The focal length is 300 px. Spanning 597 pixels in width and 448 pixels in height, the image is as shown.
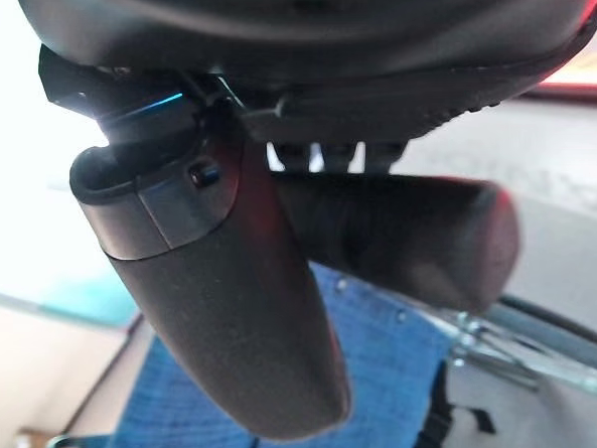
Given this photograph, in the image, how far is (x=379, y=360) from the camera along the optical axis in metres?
0.337

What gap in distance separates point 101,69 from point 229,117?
0.023 metres

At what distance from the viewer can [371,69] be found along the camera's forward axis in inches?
2.23

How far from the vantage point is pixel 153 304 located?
0.063 m

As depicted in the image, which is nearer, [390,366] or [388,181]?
[388,181]

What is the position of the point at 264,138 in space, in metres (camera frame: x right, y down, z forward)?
(-0.010, -0.024, 0.087)

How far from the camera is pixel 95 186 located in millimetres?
55

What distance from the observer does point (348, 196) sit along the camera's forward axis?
0.299 ft

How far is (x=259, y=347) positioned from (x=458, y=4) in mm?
73

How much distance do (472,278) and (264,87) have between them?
0.062 m

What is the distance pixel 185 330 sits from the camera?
65 mm

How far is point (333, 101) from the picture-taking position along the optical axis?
2.54 inches

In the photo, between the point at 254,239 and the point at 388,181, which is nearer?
the point at 254,239

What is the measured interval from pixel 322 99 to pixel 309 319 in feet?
0.168

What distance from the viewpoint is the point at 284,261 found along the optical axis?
69 millimetres

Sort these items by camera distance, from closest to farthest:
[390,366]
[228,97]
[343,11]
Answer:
1. [343,11]
2. [228,97]
3. [390,366]

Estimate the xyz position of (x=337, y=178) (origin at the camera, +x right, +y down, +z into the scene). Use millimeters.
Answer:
(13, -15, 99)

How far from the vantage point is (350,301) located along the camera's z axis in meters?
0.301

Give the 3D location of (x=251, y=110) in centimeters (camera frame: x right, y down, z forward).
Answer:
(-1.1, -2.6, 7.1)

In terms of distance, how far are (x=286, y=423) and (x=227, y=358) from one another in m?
0.028

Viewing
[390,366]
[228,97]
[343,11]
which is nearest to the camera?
[343,11]

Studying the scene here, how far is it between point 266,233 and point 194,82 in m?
0.033

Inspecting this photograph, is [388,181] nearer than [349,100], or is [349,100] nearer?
[349,100]
